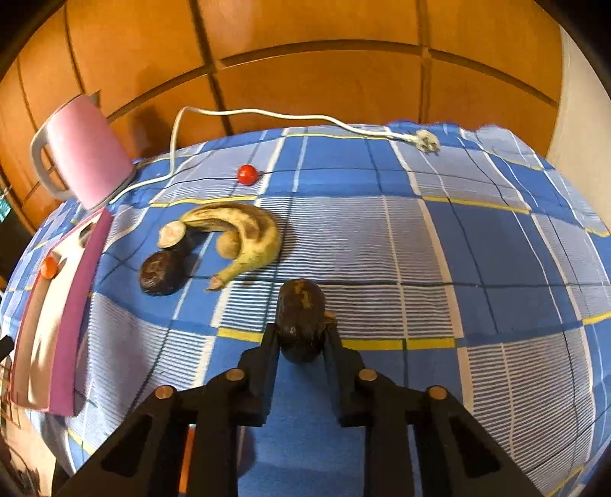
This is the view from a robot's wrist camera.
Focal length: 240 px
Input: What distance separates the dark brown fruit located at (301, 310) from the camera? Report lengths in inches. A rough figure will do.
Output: 4 inches, roughly.
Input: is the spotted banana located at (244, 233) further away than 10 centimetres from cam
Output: yes
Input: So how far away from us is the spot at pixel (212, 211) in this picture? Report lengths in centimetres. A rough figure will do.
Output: Its depth is about 21 centimetres.
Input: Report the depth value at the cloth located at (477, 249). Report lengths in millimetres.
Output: 168 millimetres, roughly.
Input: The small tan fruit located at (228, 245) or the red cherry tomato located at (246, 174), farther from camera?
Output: The red cherry tomato is farther.
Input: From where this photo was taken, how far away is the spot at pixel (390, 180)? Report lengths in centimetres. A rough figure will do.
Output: It's about 24 centimetres away.
